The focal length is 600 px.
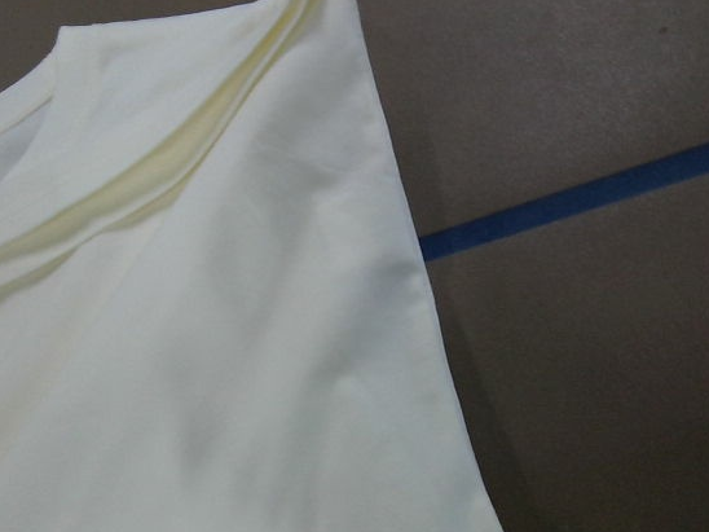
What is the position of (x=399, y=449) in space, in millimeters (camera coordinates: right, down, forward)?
(15, 62, 201)

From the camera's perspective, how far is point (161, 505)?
0.737 feet

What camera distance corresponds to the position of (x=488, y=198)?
0.218 metres

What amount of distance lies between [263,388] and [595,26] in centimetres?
18.3

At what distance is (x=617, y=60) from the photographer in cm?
21.4

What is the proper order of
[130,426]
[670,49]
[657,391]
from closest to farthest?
[657,391], [670,49], [130,426]

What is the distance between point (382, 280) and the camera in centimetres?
21.7

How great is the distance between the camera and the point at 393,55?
0.248 metres

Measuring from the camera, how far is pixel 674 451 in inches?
6.99

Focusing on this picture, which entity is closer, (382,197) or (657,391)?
(657,391)

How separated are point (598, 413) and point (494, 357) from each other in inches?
1.44

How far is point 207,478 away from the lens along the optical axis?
221mm

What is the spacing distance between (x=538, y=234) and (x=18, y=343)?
9.20 inches

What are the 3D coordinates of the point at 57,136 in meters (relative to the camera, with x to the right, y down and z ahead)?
(-0.150, -0.066, 0.307)

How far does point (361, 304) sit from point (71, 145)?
18.2cm

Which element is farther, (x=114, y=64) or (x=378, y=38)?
(x=114, y=64)

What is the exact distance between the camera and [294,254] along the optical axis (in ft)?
0.754

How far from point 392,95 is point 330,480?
150mm

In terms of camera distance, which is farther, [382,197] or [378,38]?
[378,38]

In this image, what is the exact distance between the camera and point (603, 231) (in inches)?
7.90

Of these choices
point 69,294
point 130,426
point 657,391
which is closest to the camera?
point 657,391

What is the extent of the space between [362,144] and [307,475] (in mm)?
124

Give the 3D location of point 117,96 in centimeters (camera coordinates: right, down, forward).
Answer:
(-11.7, -8.4, 29.9)
